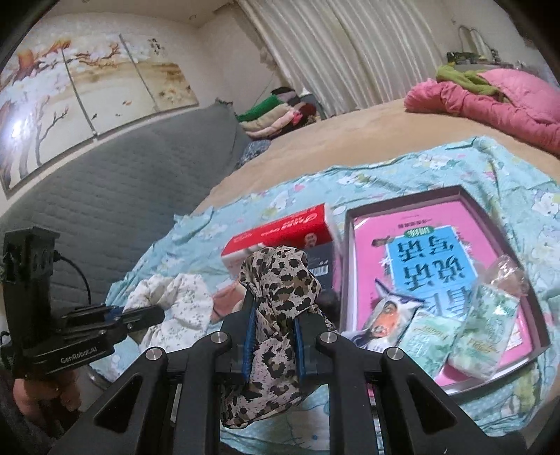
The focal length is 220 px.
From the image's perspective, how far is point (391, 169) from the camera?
1.531ft

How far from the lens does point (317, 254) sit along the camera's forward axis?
0.26 metres

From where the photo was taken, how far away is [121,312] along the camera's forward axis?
150 millimetres

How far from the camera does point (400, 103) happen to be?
1.10m

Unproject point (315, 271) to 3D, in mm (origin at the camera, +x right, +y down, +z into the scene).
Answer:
(44, 36, 235)

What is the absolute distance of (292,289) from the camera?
0.10 meters

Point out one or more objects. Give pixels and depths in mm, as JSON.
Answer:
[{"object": "leopard-print scrunchie", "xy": [280, 280], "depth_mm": 103}]

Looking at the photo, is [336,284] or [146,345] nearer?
[146,345]

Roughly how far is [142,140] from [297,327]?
46.59 inches

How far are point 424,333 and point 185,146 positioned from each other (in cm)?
134.1

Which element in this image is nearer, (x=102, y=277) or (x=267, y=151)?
(x=102, y=277)

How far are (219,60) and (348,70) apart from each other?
1695mm

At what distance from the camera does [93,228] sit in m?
0.57

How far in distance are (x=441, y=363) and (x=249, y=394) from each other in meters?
0.16

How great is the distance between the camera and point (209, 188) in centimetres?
117.9

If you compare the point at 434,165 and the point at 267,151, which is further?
the point at 267,151

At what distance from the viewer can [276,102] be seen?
1.68 m

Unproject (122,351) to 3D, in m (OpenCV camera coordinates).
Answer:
(-0.342, 0.249, 0.342)
